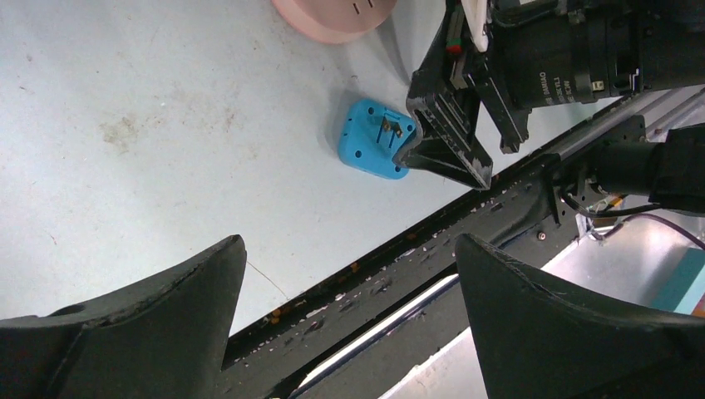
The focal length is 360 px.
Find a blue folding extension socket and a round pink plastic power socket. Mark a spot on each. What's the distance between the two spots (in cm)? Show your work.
Blue folding extension socket: at (377, 129), depth ≈ 29.0 cm
Round pink plastic power socket: at (333, 21), depth ≈ 24.8 cm
Offset in the image plane ≈ 7.5 cm
Depth offset = 29.0 − 24.8 = 4.2 cm
Total distance = √(offset in the image plane² + depth offset²) = √(7.5² + 4.2²) = 8.6 cm
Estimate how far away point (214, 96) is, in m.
0.247
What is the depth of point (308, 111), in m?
0.278
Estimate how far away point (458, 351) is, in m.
0.385
